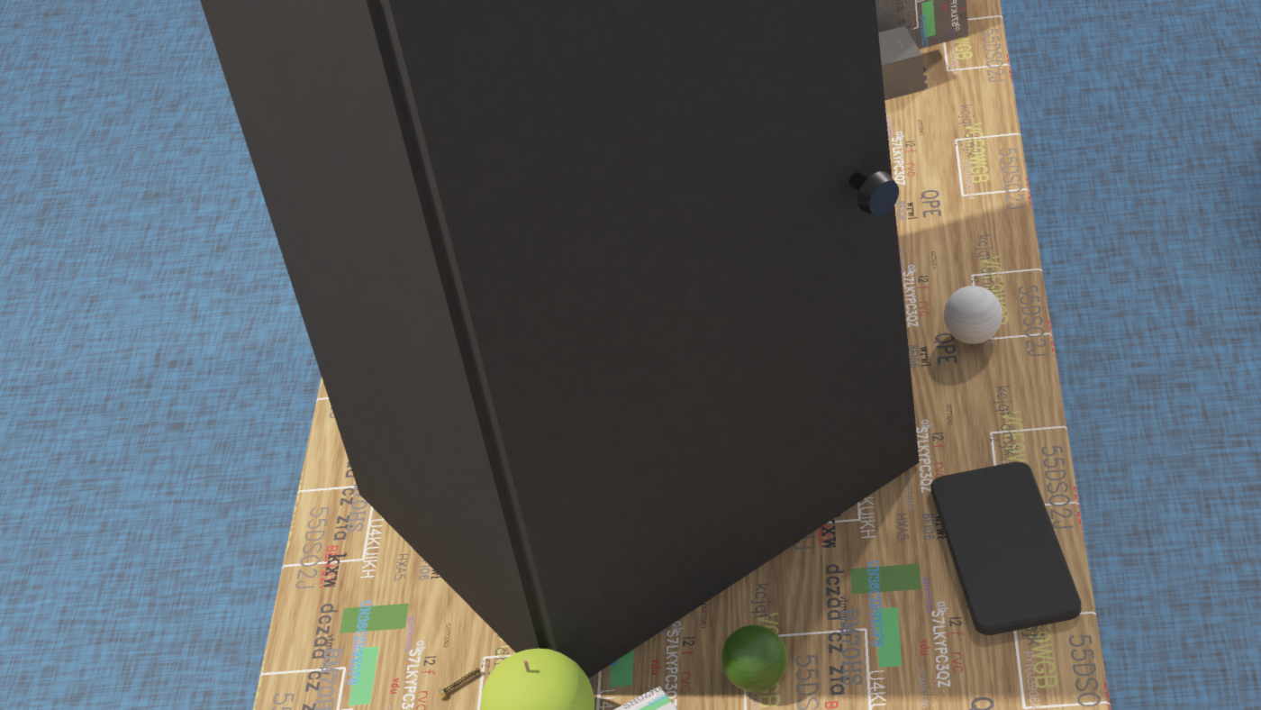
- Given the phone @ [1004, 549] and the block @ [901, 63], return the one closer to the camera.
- Pretty sure it's the phone.
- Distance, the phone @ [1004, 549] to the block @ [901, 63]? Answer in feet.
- It comes to 1.8 ft.
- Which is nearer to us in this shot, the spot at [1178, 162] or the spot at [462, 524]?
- The closer one is the spot at [462, 524].
